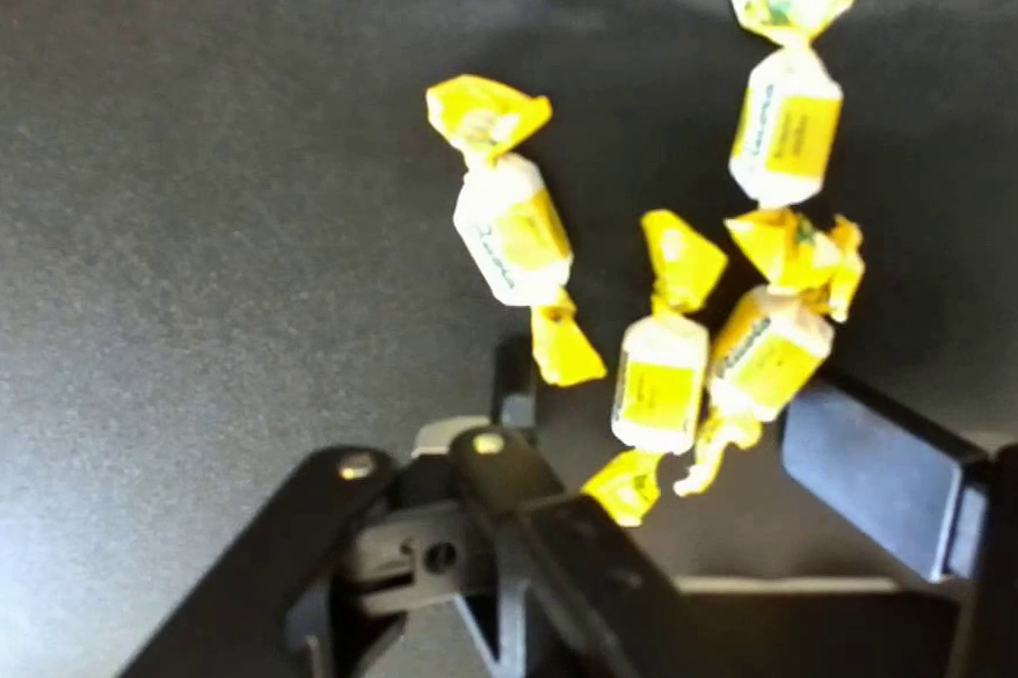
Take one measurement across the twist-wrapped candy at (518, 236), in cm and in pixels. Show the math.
Physical size ≈ 5.5 cm
Edges: (482, 78), (552, 384)
Size in pixels = sqrt((552 - 482)^2 + (384 - 78)^2) = 314 px
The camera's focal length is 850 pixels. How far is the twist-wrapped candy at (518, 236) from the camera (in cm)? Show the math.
Depth = focal length * physical size / size in pixels = 850 * 5.5 / 314 = 14.9 cm
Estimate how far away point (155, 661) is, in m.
0.083
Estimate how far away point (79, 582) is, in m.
0.202
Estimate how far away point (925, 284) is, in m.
0.151
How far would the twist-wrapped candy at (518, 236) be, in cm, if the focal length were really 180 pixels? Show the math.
Depth = focal length * physical size / size in pixels = 180 * 5.5 / 314 = 3.2 cm
